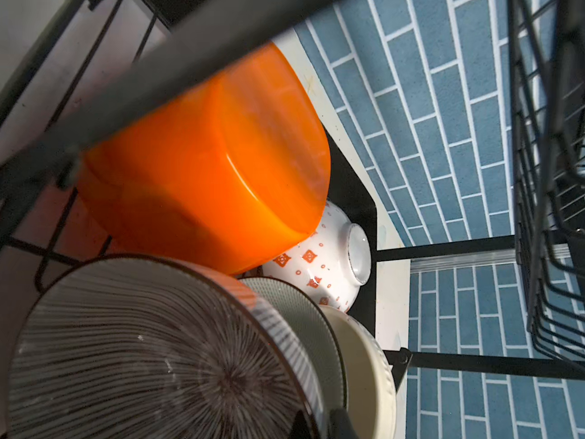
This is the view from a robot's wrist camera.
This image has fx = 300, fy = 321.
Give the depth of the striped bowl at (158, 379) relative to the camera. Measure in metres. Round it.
Approx. 0.13 metres.
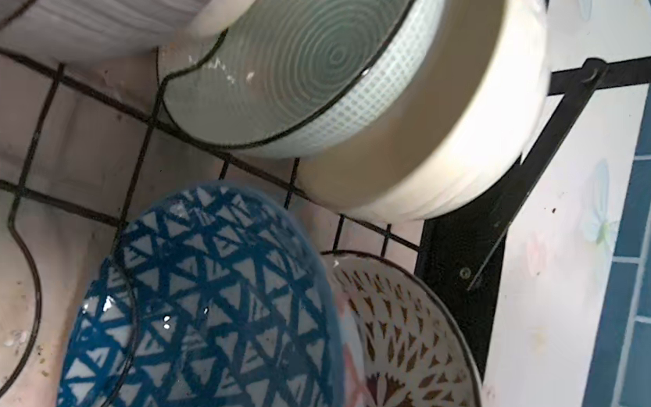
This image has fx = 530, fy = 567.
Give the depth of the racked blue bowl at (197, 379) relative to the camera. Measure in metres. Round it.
Approx. 0.17 metres.
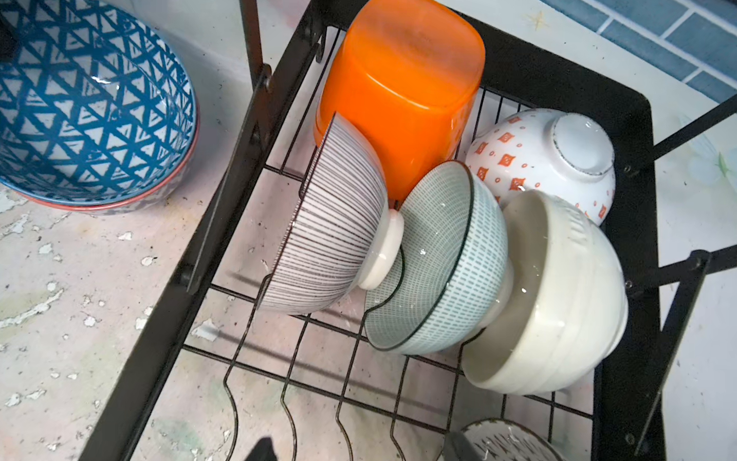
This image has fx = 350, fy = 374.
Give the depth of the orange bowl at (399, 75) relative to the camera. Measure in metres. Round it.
Approx. 0.21 metres.
